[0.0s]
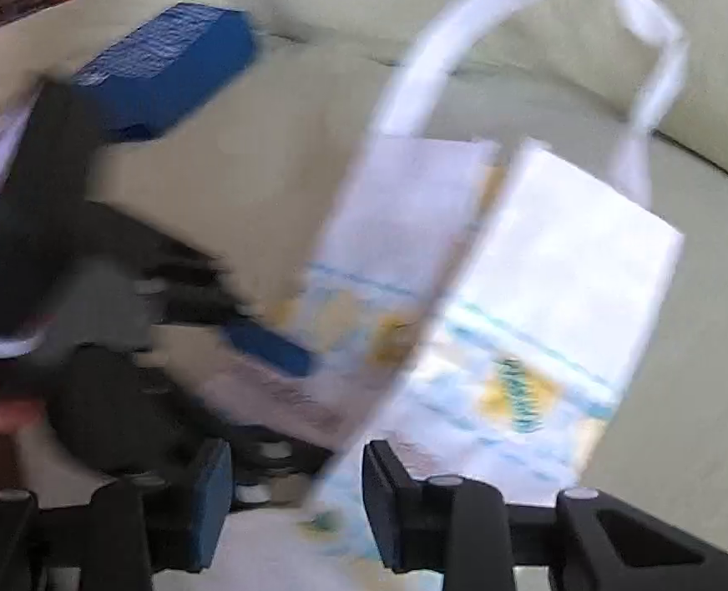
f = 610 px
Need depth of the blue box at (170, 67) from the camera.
0.722 m
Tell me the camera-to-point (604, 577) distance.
0.066 m
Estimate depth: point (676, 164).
0.469 m
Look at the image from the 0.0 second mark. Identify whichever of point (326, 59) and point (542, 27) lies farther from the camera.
point (326, 59)
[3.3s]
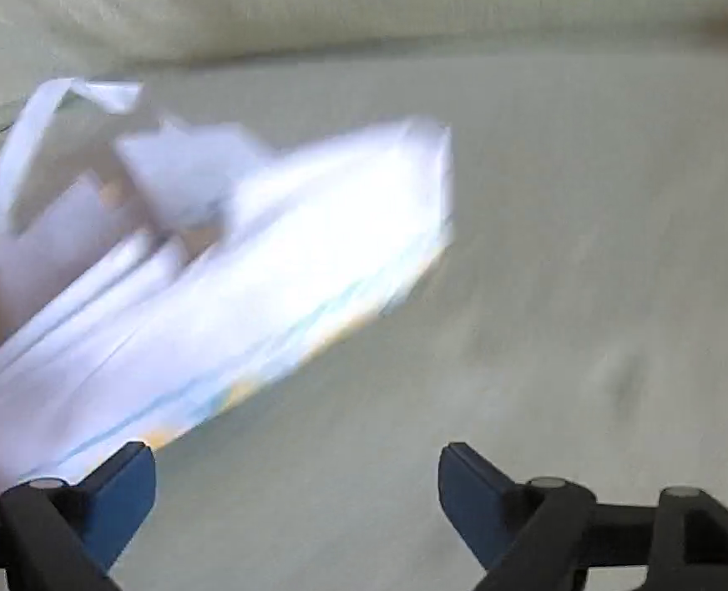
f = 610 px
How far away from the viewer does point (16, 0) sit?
0.597 m
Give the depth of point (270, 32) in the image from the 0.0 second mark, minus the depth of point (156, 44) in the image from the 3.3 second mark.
0.347 m
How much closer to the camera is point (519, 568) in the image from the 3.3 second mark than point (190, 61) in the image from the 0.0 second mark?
0.680 m
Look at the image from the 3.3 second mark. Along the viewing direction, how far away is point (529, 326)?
0.270 m
